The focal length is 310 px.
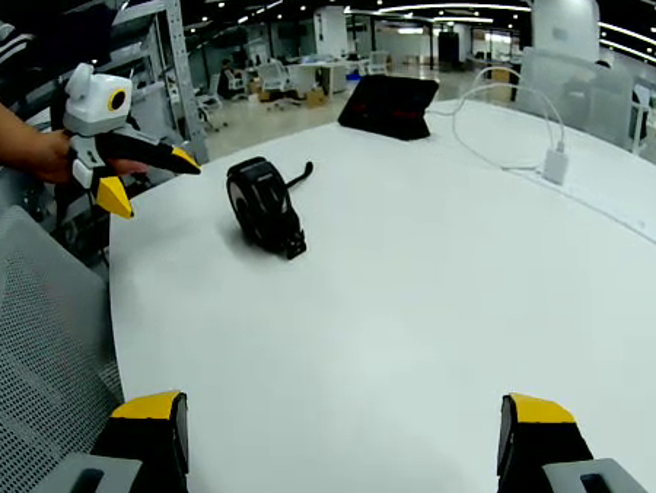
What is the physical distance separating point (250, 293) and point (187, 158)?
8.23 inches

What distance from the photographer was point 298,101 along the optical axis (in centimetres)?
412.2

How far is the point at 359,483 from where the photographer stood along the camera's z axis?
0.436ft

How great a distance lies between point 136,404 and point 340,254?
0.23m

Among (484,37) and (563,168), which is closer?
(563,168)

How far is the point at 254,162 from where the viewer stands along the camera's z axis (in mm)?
302

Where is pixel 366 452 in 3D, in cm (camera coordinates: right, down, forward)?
(2.0, 11.9, 14.8)

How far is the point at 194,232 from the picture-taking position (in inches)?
14.20

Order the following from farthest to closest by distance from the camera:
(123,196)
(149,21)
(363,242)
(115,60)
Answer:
(115,60), (149,21), (363,242), (123,196)

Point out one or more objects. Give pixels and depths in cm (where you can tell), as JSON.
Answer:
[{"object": "grey mesh chair", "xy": [8, 355]}, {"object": "tape measure", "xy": [261, 202], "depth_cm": 29.1}]

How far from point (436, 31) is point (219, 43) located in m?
4.20

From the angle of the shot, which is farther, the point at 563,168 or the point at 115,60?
the point at 115,60

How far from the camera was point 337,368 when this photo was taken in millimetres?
198

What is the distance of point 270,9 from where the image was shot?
462.5 centimetres

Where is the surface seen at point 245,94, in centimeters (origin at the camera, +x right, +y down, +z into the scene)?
(-148.3, -266.6, 483.0)

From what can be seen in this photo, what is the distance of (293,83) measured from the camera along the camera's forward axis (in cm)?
414.7

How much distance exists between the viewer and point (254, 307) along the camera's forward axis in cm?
25.2

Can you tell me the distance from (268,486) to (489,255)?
265 millimetres
